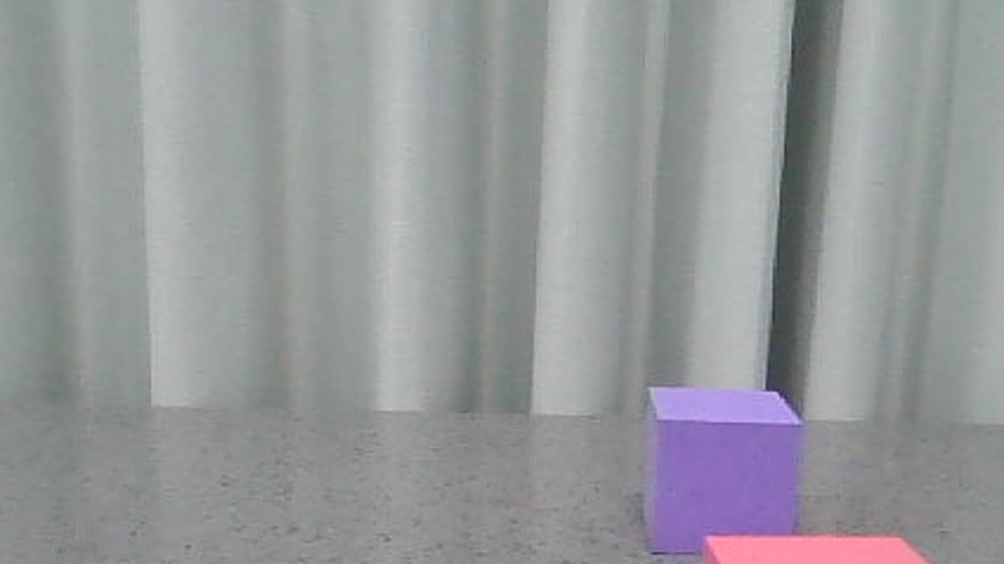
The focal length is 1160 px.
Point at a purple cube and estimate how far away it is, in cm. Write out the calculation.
Location: (726, 447)
Opposite edges: (649, 468), (798, 474)
Apparent size = sqrt((798 - 649)**2 + (474 - 468)**2) = 149 px
True size ~ 6.3 cm
Depth = focal length * true size / apparent size = 1160 * 6.3 / 149 = 49.0 cm
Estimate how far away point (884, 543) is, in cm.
34.1
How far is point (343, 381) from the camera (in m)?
0.733
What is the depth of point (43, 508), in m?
0.528
